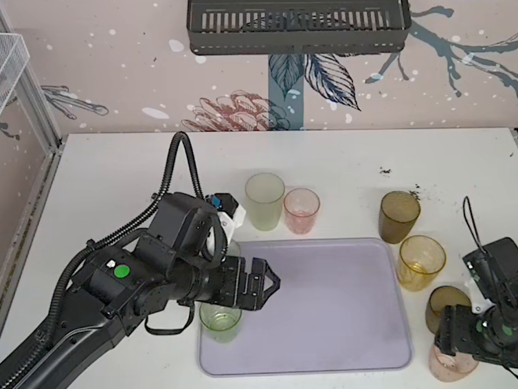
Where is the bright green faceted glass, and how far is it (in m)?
(222, 322), 0.914 m
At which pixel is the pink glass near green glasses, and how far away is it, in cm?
(301, 205), 105.6 cm
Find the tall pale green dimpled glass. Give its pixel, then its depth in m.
(264, 192), 0.986 m
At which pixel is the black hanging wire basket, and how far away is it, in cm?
(224, 18), 95.2 cm
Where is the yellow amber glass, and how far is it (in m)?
(421, 258), 0.981 m
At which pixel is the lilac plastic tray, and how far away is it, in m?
(330, 305), 0.943 m
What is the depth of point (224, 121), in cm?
124.2
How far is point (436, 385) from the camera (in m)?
0.846
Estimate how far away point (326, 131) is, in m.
1.256
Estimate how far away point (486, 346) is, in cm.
65.9
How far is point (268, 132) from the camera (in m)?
1.263
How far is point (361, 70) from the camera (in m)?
1.145
